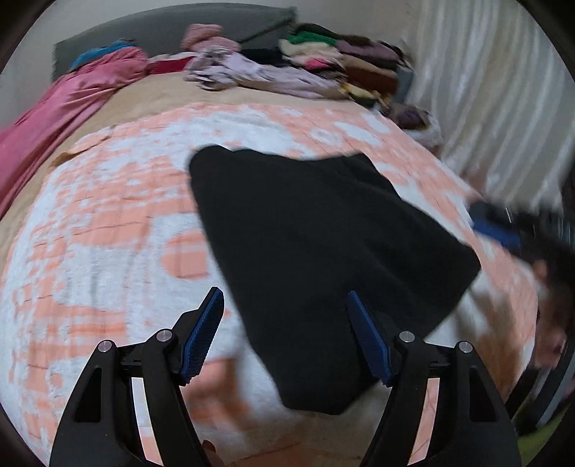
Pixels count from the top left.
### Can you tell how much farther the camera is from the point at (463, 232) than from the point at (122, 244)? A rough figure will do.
~4 inches

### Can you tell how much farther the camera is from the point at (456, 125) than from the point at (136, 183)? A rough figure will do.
~31 inches

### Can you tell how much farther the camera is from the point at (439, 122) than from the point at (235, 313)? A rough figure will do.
~42 inches

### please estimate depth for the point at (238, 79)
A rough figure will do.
~25 inches

